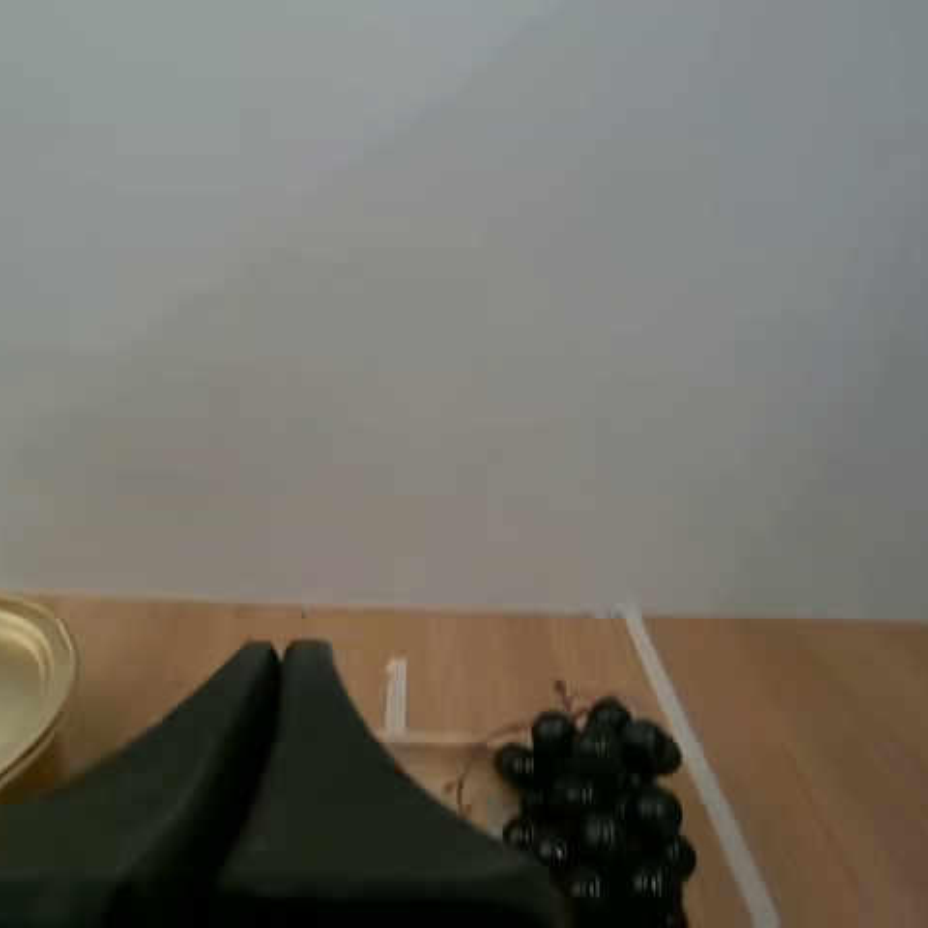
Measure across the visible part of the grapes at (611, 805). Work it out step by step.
Actual size ≈ 7.2 cm
Edges: (511, 817), (678, 798)
Apparent size = √((678 − 511)² + (817 − 798)²) = 168 px
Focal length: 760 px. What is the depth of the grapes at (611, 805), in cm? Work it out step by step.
Distance = focal length × actual size ÷ apparent size = 760 × 7.2 ÷ 168 = 32.6 cm
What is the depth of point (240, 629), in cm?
51.9
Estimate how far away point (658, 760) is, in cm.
33.8
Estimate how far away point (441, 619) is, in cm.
52.7
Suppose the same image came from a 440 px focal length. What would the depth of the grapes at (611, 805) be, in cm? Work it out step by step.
Distance = focal length × actual size ÷ apparent size = 440 × 7.2 ÷ 168 = 18.9 cm
